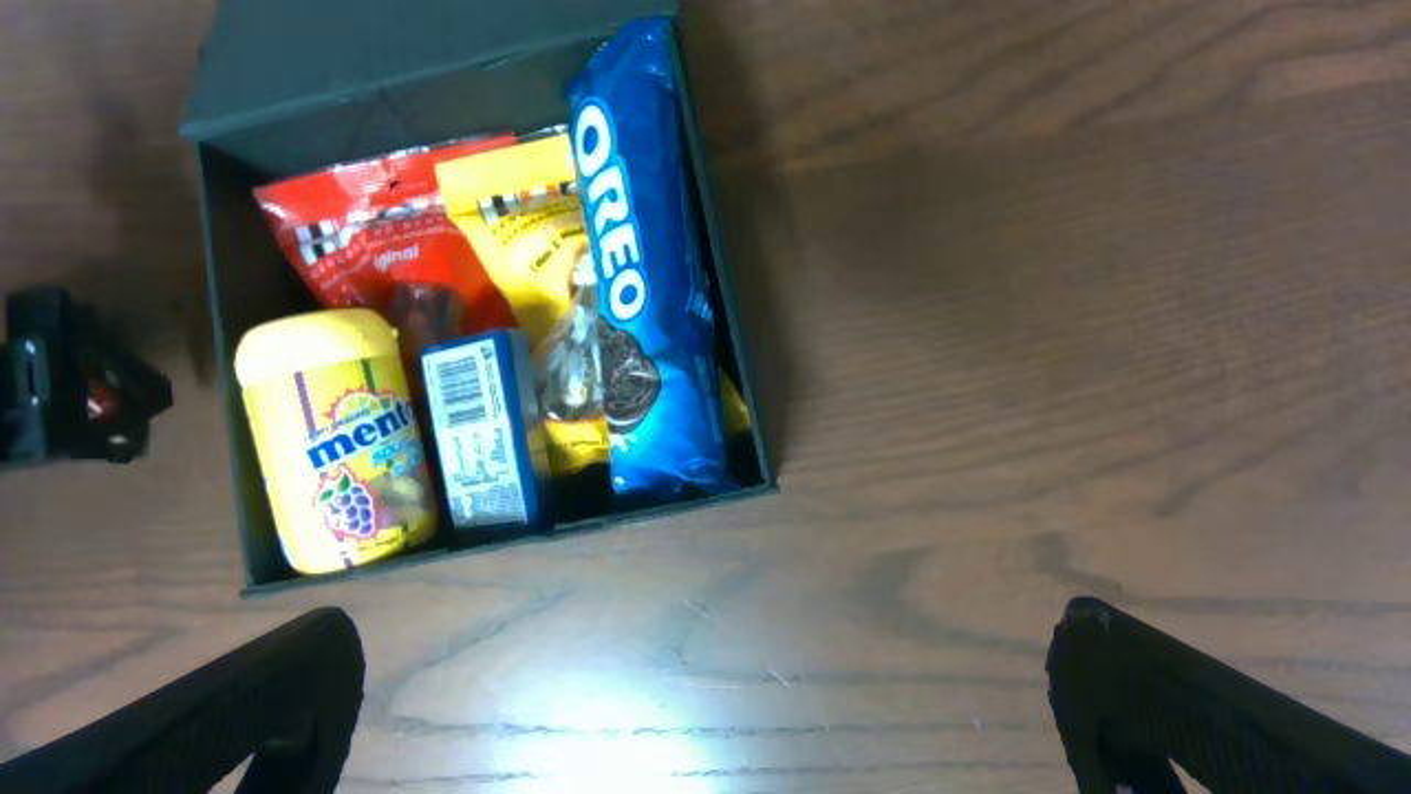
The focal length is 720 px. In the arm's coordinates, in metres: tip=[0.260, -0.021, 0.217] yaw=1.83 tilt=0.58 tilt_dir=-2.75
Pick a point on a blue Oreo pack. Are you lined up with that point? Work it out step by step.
Blue Oreo pack: pixel (653, 287)
Where the gripper would land: (745, 544)
Offset right in the picture ≈ -0.028 m
Offset up in the picture ≈ 0.092 m
Picture right, in the arm's axes = (cos(yaw), sin(yaw)) = (cos(1.83), sin(1.83)) = (-0.256, 0.967)
Picture up, in the arm's axes = (-sin(yaw), cos(yaw)) = (-0.967, -0.256)
Move = offset right × picture right + offset up × picture up = -0.028 × (-0.256, 0.967) + 0.092 × (-0.967, -0.256) = (-0.082, -0.051) m
New position = tip + move = (0.260, -0.021) + (-0.082, -0.051) = (0.178, -0.072) m
Distance to move = √((-0.082)² + (-0.051)²) = 0.097 m
Lined up (within 0.02 m)? 0.097 ≥ 0.02, so no
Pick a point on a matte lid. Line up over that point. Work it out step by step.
Matte lid: pixel (296, 54)
Where the gripper would land: (745, 544)
Offset right in the picture ≈ -0.174 m
Offset up in the picture ≈ 0.192 m
Picture right, in the arm's axes = (cos(yaw), sin(yaw)) = (cos(1.83), sin(1.83)) = (-0.256, 0.967)
Picture up, in the arm's axes = (-sin(yaw), cos(yaw)) = (-0.967, -0.256)
Move = offset right × picture right + offset up × picture up = -0.174 × (-0.256, 0.967) + 0.192 × (-0.967, -0.256) = (-0.141, -0.217) m
New position = tip + move = (0.260, -0.021) + (-0.141, -0.217) = (0.119, -0.238) m
Distance to move = √((-0.141)² + (-0.217)²) = 0.259 m
Already lined up (within 0.02 m)? 0.259 ≥ 0.02, so no
